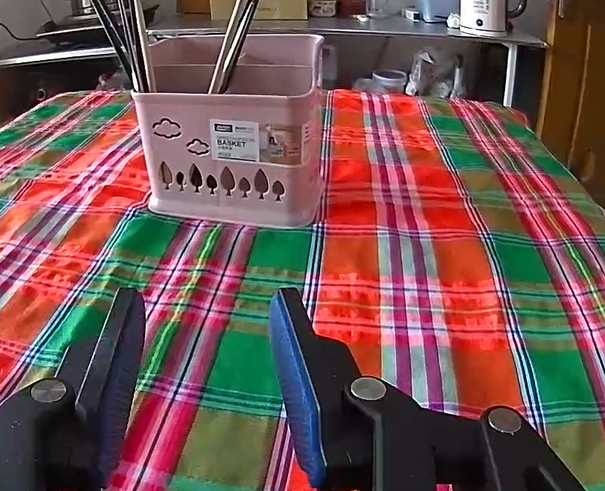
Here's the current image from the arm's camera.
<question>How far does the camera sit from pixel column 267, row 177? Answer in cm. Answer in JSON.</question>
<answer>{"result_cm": 35.9}</answer>
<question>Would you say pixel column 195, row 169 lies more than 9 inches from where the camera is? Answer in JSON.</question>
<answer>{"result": true}</answer>
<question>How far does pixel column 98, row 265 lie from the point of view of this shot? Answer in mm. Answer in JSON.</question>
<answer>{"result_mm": 325}</answer>
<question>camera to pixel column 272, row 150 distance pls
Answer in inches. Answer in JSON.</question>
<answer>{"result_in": 13.5}</answer>
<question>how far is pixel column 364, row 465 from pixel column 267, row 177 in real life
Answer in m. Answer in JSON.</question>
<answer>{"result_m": 0.304}</answer>
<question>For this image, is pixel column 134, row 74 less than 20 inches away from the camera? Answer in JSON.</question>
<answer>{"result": true}</answer>
